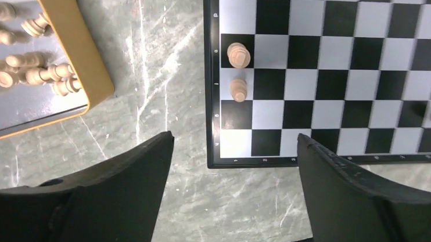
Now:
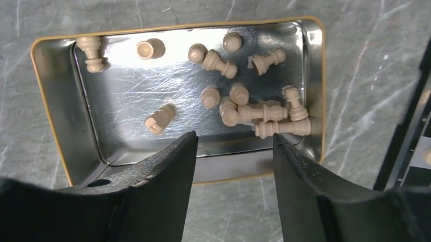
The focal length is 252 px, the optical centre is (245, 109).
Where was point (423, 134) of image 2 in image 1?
[220, 65]
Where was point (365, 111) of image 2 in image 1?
[166, 54]
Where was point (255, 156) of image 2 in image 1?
hidden
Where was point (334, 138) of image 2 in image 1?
[146, 86]
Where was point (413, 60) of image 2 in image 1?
out of view
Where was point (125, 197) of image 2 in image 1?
on the gripper
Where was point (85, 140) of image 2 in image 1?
out of view
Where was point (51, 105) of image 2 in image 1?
out of view
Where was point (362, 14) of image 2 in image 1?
out of view
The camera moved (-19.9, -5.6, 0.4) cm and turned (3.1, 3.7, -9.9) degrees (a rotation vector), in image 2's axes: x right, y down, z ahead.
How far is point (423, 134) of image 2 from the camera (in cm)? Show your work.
In image 1: (220, 65)
Lens distortion: small
With the camera's turn undone = (220, 65) rotated by (-3.1, -3.7, 9.9) degrees = (211, 74)
Disparity in x = 211 − 423 = -212 px
Pixels from centre = 211 − 245 = -34 px
Depth = (focal length × move right − pixels from centre × move ahead) ÷ disparity = (252 × (-19.9) − (-34) × 0.4) ÷ (-212) = (-5014.8 − (-13.6)) ÷ (-212) = -5001.2 ÷ (-212) = 23.6 cm
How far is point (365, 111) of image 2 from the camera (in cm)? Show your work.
In image 1: (166, 54)
Lens distortion: small
With the camera's turn undone = (166, 54) rotated by (-3.1, -3.7, 9.9) degrees = (159, 53)
Disparity in x = 159 − 365 = -206 px
Pixels from centre = 159 − 245 = -86 px
Depth = (focal length × move right − pixels from centre × move ahead) ÷ disparity = (252 × (-19.9) − (-86) × 0.4) ÷ (-206) = (-5014.8 − (-34.4)) ÷ (-206) = -4980.4 ÷ (-206) = 24.2 cm
